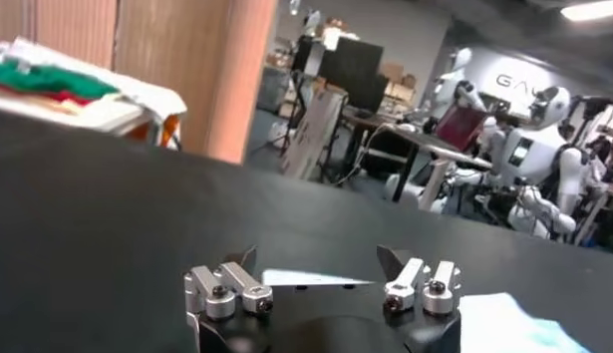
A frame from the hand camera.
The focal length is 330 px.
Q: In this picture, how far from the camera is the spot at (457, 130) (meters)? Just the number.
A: 1.85
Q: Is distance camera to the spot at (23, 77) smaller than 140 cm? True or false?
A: true
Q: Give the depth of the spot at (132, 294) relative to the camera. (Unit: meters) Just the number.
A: 0.25
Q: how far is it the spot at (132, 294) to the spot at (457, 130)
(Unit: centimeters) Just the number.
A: 191
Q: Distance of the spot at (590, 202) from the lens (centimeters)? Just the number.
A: 316
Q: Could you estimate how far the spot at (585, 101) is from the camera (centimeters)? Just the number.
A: 220
